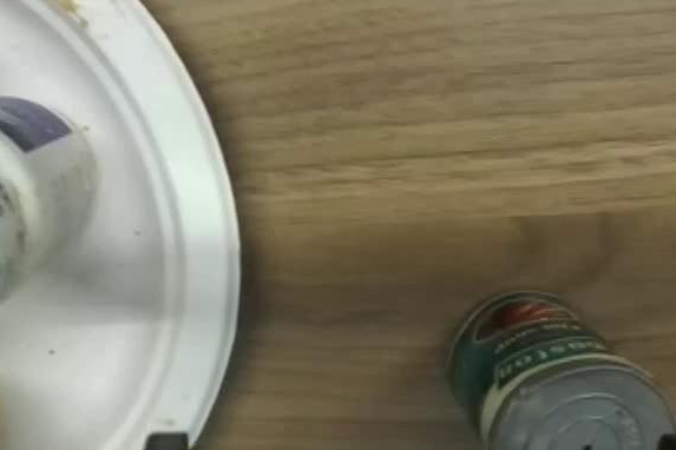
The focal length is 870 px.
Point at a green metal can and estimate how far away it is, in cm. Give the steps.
Position in the image: (568, 411)
Edge pixels: (485, 444), (635, 365)
Size in the image = √((635 − 485)² + (444 − 365)²) = 170 px
True size ≈ 3.9 cm
Depth = focal length × true size ÷ size in the image = 870 × 3.9 ÷ 170 = 20.0 cm
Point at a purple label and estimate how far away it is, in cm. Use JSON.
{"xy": [23, 119], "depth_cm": 21.2}
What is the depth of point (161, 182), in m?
0.24
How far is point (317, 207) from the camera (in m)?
0.25
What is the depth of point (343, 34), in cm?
23.7
